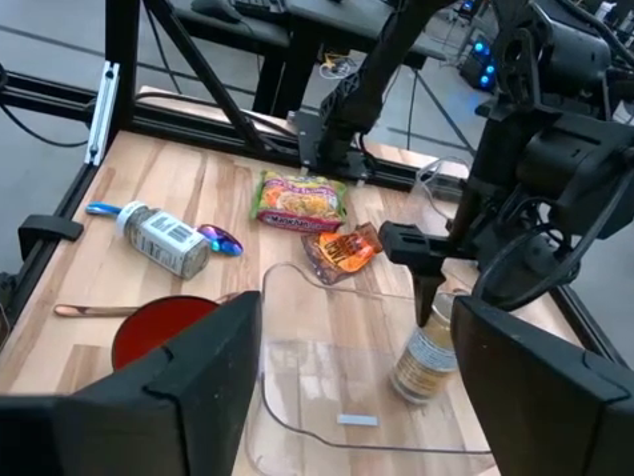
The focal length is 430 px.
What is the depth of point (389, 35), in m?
0.588
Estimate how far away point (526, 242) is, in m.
0.332
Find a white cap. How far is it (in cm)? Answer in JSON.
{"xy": [133, 204], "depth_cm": 50.8}
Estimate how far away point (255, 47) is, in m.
1.111
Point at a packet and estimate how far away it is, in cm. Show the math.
Position in the image: (340, 254)
Opposite edges: (339, 233), (351, 274)
Size in pixels = sqrt((351 - 339)**2 + (274 - 233)**2) = 43 px
Real size ~ 6.2 cm
Distance from the camera = focal length * real size / size in pixels = 430 * 6.2 / 43 = 62.0 cm
